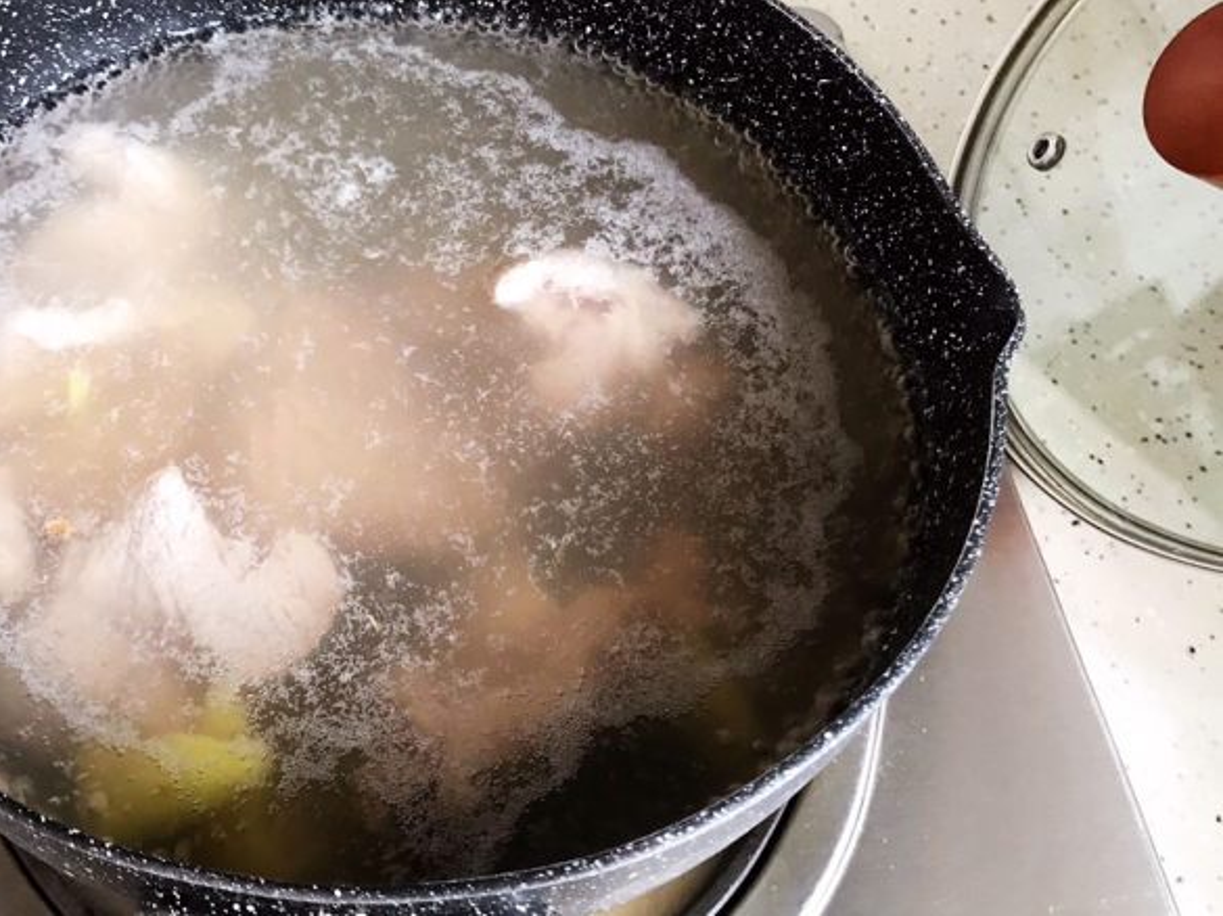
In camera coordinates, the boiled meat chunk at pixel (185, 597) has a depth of 43.1 cm.
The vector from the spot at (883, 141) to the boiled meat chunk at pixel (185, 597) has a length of 17.1 cm.
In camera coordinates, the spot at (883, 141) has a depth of 43.8 cm.
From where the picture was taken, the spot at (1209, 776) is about 47.6 cm away.
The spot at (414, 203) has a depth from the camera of 47.8 cm.
